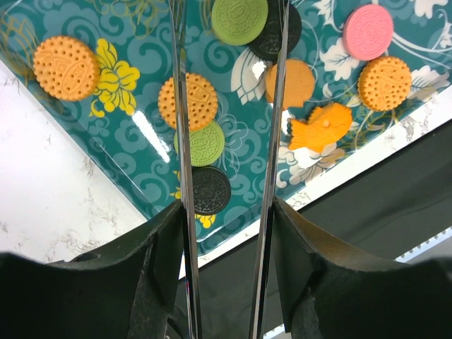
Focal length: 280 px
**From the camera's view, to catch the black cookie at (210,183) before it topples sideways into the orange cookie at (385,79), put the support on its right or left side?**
right

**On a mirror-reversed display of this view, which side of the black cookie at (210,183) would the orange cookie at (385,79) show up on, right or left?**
left

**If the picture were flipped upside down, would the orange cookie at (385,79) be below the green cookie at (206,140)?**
yes

